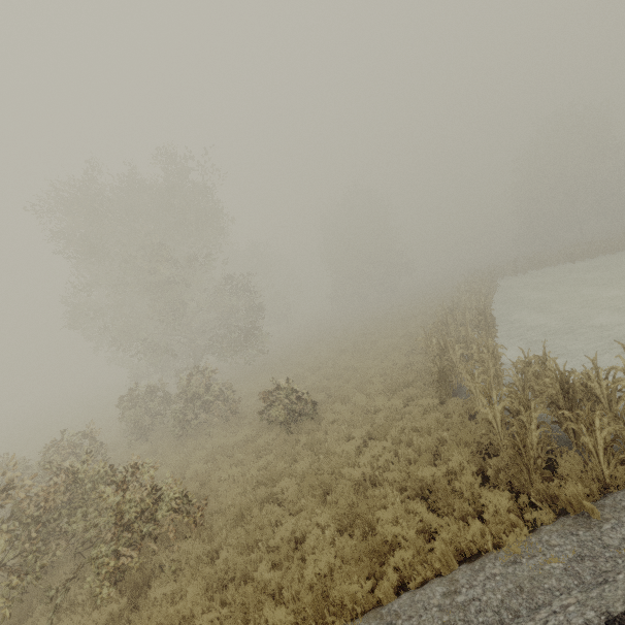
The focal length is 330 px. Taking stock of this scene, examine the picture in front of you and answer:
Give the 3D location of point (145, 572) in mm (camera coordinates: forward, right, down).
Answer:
(7018, -3473, 5436)

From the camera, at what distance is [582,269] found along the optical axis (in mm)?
29797

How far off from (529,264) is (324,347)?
84.6ft

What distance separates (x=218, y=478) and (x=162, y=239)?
19595 mm

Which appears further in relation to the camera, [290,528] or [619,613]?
[290,528]

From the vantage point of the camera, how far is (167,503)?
7.47 m

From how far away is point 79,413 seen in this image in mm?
31790

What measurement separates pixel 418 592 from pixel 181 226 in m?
23.7

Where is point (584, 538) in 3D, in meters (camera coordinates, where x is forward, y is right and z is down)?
(4.86, 3.98, 3.31)

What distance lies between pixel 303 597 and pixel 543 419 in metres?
7.58

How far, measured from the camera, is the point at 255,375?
22.8m

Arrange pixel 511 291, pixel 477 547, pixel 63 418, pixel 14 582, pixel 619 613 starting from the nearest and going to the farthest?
1. pixel 619 613
2. pixel 477 547
3. pixel 14 582
4. pixel 511 291
5. pixel 63 418

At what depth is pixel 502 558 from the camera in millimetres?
4893

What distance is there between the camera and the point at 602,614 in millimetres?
3798

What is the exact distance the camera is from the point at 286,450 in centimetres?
1089

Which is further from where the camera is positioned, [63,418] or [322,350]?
[63,418]

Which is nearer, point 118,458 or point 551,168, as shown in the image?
point 118,458

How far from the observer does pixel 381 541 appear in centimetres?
595

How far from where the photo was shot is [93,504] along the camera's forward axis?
25.7ft

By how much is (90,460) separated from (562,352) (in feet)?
54.7

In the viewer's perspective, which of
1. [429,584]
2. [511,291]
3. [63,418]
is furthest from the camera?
[63,418]

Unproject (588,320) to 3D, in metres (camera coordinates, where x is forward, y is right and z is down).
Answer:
(15.98, 13.44, 0.38)
